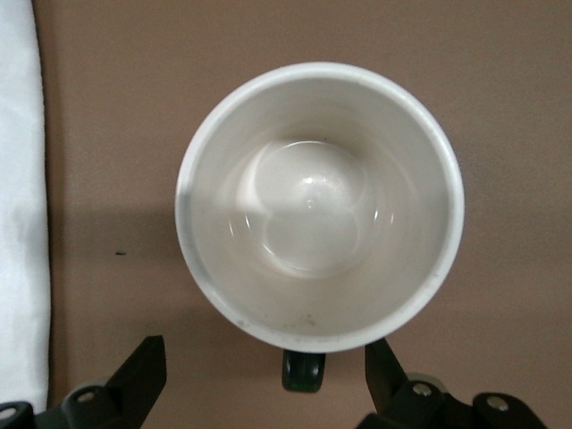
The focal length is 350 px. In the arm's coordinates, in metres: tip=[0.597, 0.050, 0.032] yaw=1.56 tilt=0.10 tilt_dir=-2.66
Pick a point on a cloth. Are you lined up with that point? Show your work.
Cloth: pixel (24, 272)
Where the gripper would land: (273, 313)
Offset right in the image ≈ -0.148 m
Offset up in the image ≈ 0.026 m
Image right, in the arm's axes = (cos(yaw), sin(yaw)) = (cos(1.56), sin(1.56)) = (0.011, 1.000)
Image up, in the arm's axes = (-sin(yaw), cos(yaw)) = (-1.000, 0.011)
Move = offset right × image right + offset up × image up = -0.148 × (0.011, 1.000) + 0.026 × (-1.000, 0.011) = (-0.028, -0.148) m
Target = tip + move = (0.597, 0.050) + (-0.028, -0.148) = (0.569, -0.098) m
Distance to move = √((-0.028)² + (-0.148)²) = 0.151 m
Lined up (within 0.02 m)? 0.151 ≥ 0.02, so no
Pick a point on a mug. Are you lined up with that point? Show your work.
Mug: pixel (320, 203)
Where the gripper would land: (273, 313)
Offset right in the image ≈ 0.028 m
Offset up in the image ≈ 0.065 m
Image right, in the arm's axes = (cos(yaw), sin(yaw)) = (cos(1.56), sin(1.56)) = (0.011, 1.000)
Image up, in the arm's axes = (-sin(yaw), cos(yaw)) = (-1.000, 0.011)
Move = offset right × image right + offset up × image up = 0.028 × (0.011, 1.000) + 0.065 × (-1.000, 0.011) = (-0.065, 0.029) m
Target = tip + move = (0.597, 0.050) + (-0.065, 0.029) = (0.532, 0.079) m
Distance to move = √((-0.065)² + 0.029²) = 0.071 m
Lined up (within 0.02 m)? 0.071 ≥ 0.02, so no
